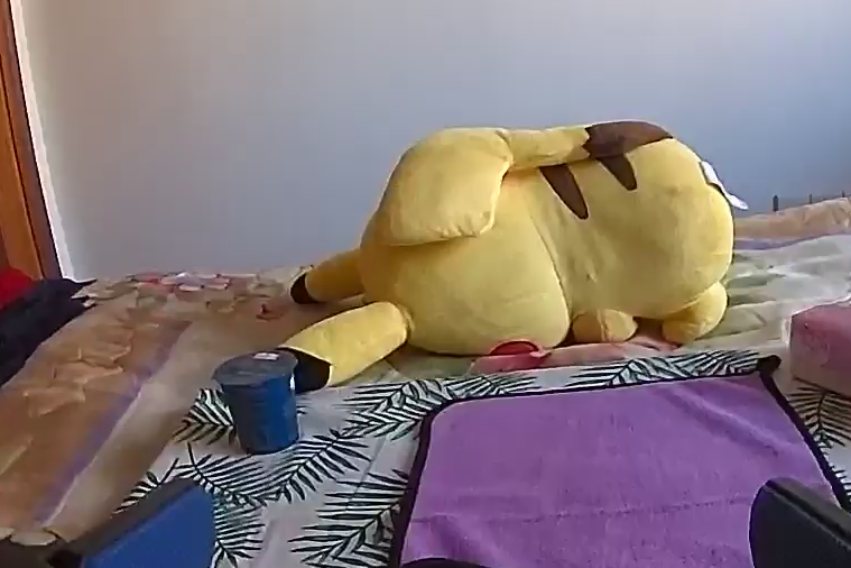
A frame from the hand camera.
Q1. Looking at the blue cup and the yellow plush toy, which would measure shorter in length if you took a ruler to it?
A1. the blue cup

Q2. Looking at the yellow plush toy, would the purple towel at [610, 482] have to come closer to the camera or go farther from it to end up there?
A2. farther

Q3. To put the purple towel at [610, 482] where the blue cup is, should it go right or left in the photo?
A3. left

Q4. What should the robot do to move the blue cup at [257, 403] to where the yellow plush toy at [537, 246] is? Give the distances along the camera's left/right, up/down and forward/back. Measure in inches.
A4. 8.7 in right, 5.0 in up and 7.5 in forward

